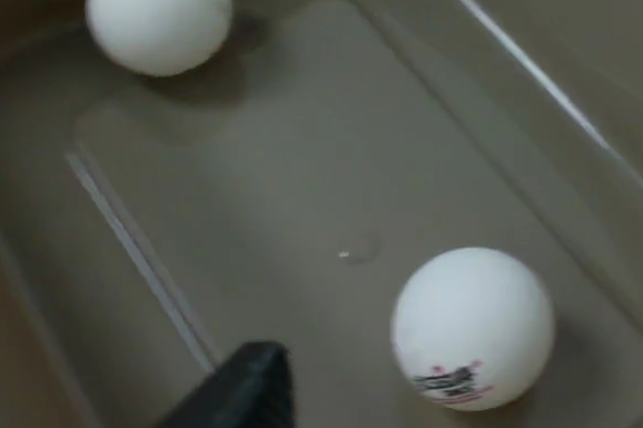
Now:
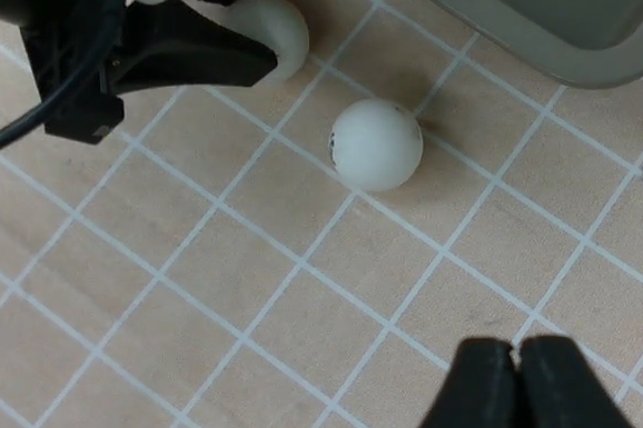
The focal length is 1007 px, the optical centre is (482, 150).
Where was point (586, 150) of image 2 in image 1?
out of view
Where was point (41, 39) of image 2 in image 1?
out of view
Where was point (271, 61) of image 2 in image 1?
out of view
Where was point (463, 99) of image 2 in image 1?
out of view
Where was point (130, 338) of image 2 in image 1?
out of view
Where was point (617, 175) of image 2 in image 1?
out of view
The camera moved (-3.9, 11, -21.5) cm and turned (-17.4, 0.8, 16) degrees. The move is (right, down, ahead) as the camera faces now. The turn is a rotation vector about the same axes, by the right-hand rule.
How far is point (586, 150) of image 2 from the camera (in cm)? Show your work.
Same point in image 1: out of view, so can't triangulate
Depth by eye ≈ 45.1 cm
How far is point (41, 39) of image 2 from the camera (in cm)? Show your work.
Same point in image 1: out of view, so can't triangulate
Depth by eye ≈ 35.9 cm
